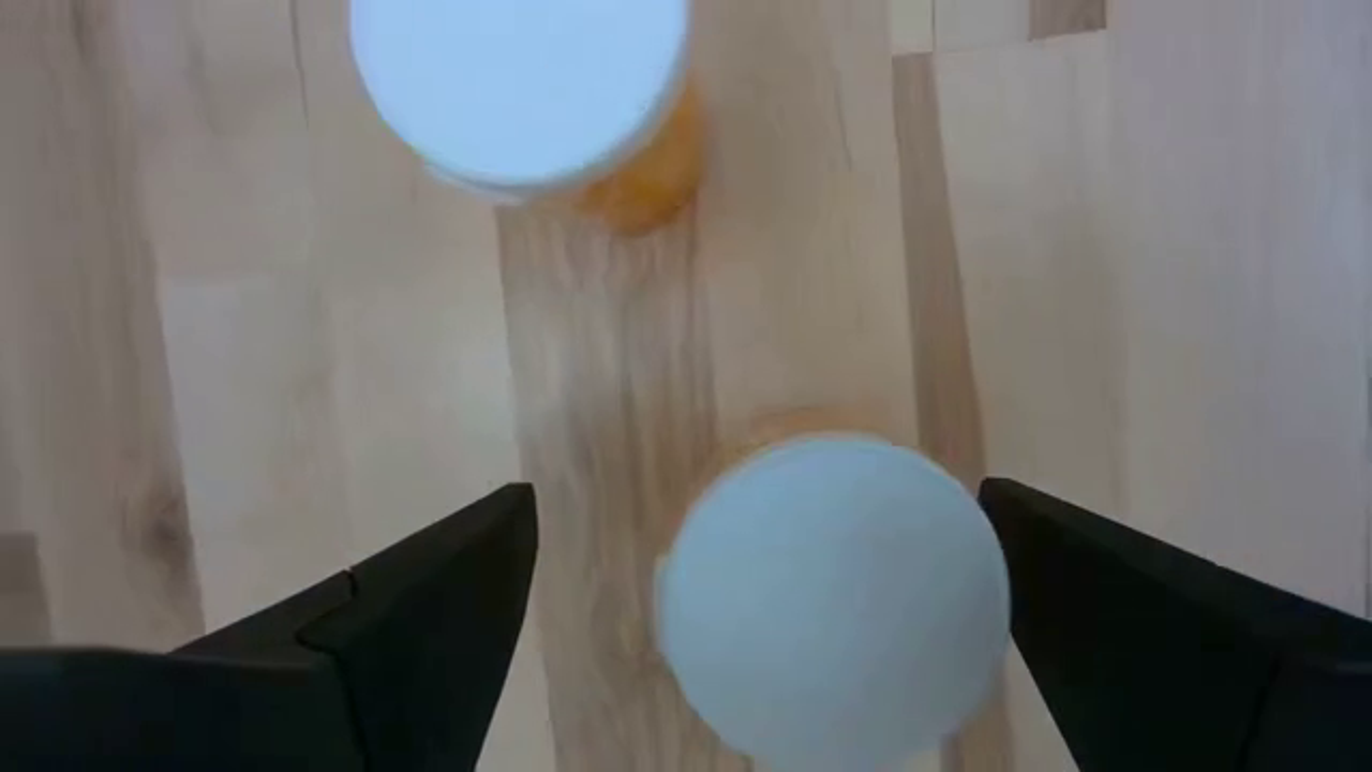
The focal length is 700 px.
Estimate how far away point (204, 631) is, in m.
0.175
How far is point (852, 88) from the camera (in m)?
0.150
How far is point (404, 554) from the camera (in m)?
0.079
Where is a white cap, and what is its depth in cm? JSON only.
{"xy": [522, 86], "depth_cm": 9.0}
